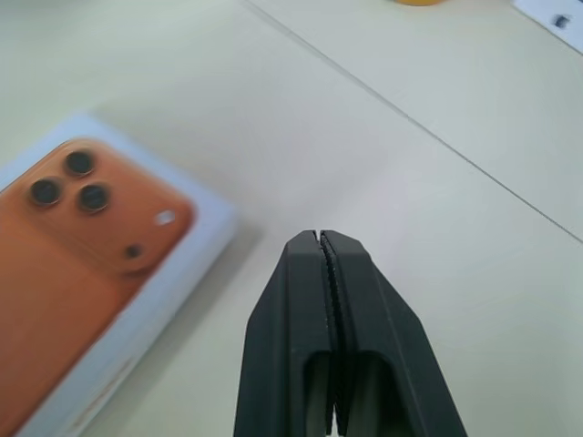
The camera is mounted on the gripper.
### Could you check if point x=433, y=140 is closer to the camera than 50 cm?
yes

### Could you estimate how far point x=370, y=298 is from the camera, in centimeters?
6.7 cm

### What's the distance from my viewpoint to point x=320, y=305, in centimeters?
6.4 cm

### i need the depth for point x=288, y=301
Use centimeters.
6.3 cm

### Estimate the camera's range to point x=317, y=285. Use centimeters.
6.8 cm

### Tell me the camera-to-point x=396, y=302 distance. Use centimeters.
6.8 cm

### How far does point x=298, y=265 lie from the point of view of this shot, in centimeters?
7.1 cm

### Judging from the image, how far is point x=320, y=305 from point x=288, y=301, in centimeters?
0.6 cm

